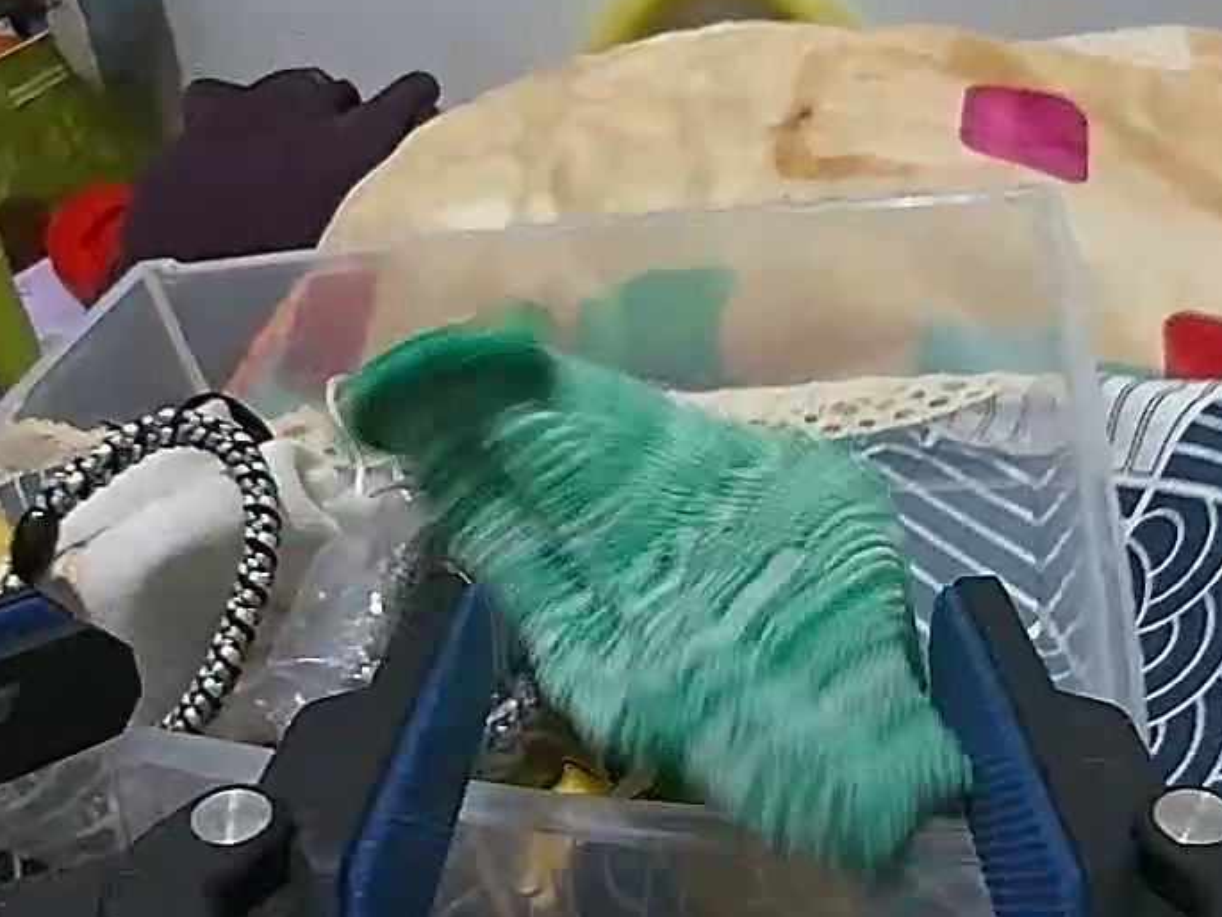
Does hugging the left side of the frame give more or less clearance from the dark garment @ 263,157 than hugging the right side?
less
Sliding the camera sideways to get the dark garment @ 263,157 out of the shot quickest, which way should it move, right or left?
right
